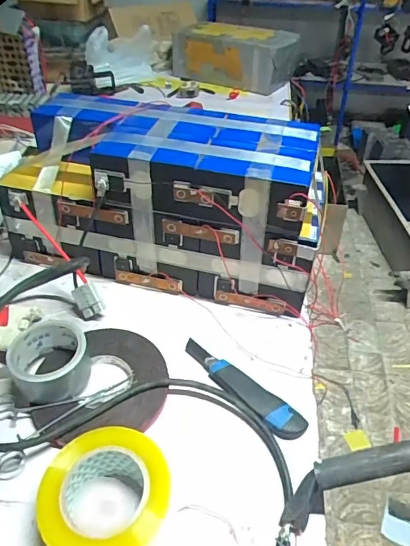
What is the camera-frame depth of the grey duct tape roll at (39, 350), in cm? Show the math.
Edges: (48, 319), (48, 403)
Real size across the line of sight ≈ 10.8 cm
Size in pixels = 403 - 319 = 84 px
Focal length ≈ 450 px
Distance from the camera = focal length · real size / size in pixels = 450 · 10.8 / 84 = 57.9 cm
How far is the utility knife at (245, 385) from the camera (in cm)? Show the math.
Edges: (187, 340), (301, 436)
Real size across the line of sight ≈ 19.4 cm
Size in pixels = √((301 - 187)² + (436 - 340)²) = 149 px
Distance from the camera = focal length · real size / size in pixels = 450 · 19.4 / 149 = 58.6 cm
